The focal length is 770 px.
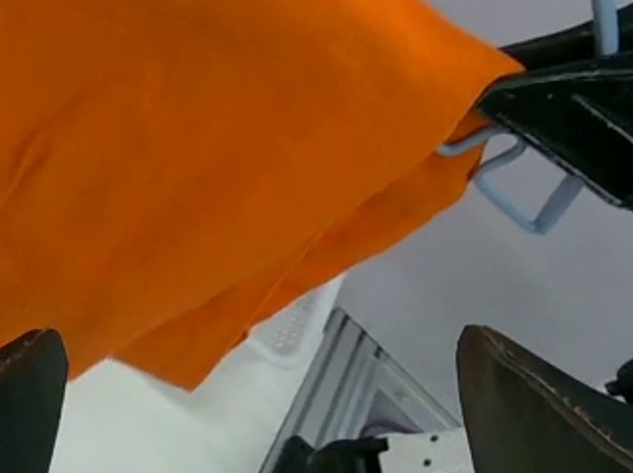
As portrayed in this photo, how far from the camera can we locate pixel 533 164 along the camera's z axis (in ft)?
2.606

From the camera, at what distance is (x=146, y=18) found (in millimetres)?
243

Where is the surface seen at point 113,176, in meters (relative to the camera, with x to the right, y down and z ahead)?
(-0.075, -0.022, 0.281)

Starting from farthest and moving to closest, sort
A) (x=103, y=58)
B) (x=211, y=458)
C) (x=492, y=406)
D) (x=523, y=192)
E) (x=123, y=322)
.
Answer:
(x=523, y=192) > (x=211, y=458) > (x=123, y=322) > (x=103, y=58) > (x=492, y=406)

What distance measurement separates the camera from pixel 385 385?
3.101 feet

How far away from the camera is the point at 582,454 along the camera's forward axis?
9.3cm

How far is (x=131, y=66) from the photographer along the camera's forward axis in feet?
0.835

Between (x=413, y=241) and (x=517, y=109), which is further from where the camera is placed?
(x=413, y=241)

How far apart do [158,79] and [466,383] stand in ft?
0.530

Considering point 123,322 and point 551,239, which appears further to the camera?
point 551,239

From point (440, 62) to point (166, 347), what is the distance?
18.6 cm

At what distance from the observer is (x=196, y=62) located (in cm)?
25.5

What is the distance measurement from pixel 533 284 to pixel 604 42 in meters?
0.611

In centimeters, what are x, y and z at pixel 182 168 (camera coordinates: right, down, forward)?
(-5.0, -2.5, 28.1)

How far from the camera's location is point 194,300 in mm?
316

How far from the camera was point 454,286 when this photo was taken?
2.955 feet

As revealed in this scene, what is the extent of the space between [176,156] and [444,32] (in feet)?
0.343

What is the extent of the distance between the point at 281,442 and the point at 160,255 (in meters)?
0.522

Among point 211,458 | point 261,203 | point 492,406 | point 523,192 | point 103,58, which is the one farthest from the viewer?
point 523,192

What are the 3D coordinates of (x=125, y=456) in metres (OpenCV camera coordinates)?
(-0.164, 0.188, 0.645)

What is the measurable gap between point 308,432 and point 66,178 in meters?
0.588

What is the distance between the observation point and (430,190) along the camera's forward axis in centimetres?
32.6
